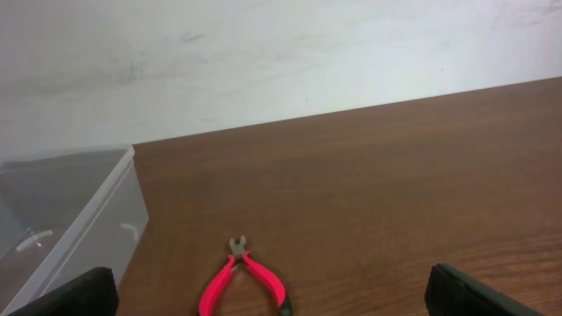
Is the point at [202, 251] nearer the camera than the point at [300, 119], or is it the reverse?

The point at [202, 251] is closer to the camera.

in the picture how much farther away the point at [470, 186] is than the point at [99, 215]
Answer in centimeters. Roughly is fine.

12 centimeters.

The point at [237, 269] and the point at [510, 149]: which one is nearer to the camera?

The point at [237, 269], I think.

